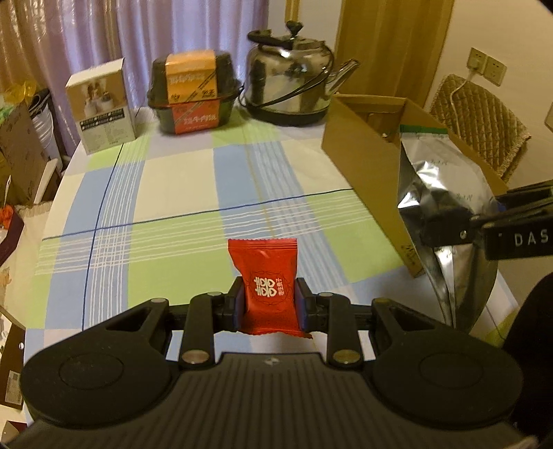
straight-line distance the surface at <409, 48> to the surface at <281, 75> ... 59.5 centimetres
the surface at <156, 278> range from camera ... 31.2 centimetres
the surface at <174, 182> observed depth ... 43.4 centimetres
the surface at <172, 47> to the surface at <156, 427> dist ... 162.2 centimetres
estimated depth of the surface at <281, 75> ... 50.0 centimetres
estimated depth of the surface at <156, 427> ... 3.5 centimetres
